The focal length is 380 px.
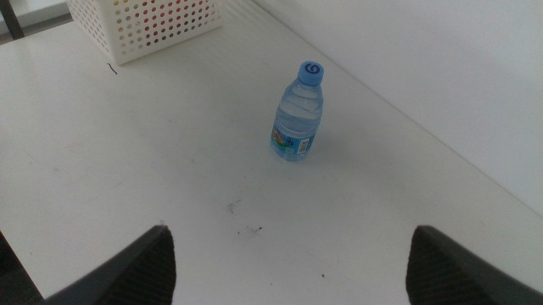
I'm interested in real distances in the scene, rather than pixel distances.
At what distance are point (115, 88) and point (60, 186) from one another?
19.4 cm

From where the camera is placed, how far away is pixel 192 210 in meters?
0.520

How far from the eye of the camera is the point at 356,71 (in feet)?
2.409

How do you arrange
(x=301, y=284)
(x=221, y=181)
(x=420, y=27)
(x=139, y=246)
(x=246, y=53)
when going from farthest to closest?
(x=246, y=53) > (x=420, y=27) > (x=221, y=181) > (x=301, y=284) > (x=139, y=246)

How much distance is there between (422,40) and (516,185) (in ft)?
0.900

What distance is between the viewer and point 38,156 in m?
0.533

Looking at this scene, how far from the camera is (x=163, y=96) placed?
2.091ft

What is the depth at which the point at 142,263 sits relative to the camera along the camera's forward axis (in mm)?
95

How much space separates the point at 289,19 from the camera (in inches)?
31.42

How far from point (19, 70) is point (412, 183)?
65.4 centimetres

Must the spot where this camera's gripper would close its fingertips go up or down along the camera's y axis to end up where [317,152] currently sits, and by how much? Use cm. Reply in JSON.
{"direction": "up", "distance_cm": 3.6}

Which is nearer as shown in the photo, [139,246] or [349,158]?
[139,246]

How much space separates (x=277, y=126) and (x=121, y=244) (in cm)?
25.8

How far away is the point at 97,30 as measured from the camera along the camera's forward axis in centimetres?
63.0

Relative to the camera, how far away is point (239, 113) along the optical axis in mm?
641

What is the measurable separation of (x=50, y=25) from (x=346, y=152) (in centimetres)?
58.4

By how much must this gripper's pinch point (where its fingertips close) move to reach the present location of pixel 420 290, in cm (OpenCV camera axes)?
(3.6, 0.6, -1.0)

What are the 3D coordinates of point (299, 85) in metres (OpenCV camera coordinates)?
(0.043, -0.089, 0.488)

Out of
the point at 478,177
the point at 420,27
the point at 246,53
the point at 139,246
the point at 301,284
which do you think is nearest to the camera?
the point at 139,246

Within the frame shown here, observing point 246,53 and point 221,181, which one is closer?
point 221,181

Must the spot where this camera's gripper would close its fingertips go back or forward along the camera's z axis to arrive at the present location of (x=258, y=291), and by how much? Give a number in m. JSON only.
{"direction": "forward", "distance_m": 0.350}

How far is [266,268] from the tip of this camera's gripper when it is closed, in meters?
0.386

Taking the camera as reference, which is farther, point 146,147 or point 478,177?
point 478,177

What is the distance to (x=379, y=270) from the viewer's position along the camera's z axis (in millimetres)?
510

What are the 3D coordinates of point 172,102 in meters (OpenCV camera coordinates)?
(-0.154, -0.085, 0.631)

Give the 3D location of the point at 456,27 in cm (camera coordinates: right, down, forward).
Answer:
(27.4, -18.2, 55.3)

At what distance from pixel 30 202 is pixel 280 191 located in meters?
0.329
